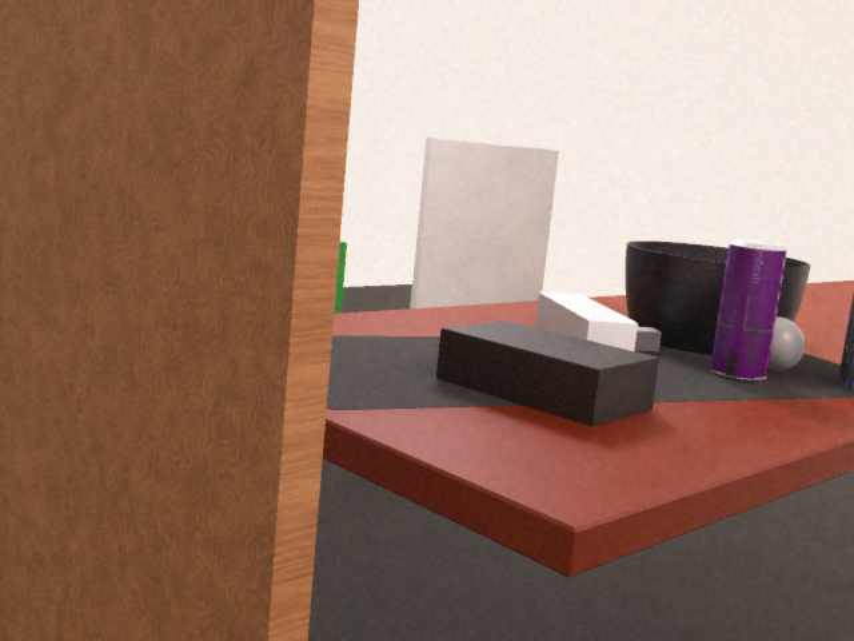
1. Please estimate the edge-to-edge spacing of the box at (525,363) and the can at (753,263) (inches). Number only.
7
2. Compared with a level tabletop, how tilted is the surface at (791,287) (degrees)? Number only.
85
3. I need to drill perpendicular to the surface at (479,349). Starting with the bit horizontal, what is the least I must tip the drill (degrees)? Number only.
0
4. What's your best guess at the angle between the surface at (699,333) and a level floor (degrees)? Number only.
75
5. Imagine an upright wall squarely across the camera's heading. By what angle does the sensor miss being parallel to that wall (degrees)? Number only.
10
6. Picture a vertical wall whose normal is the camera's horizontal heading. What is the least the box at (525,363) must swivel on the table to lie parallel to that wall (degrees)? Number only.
42
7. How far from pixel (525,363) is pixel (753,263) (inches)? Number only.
11
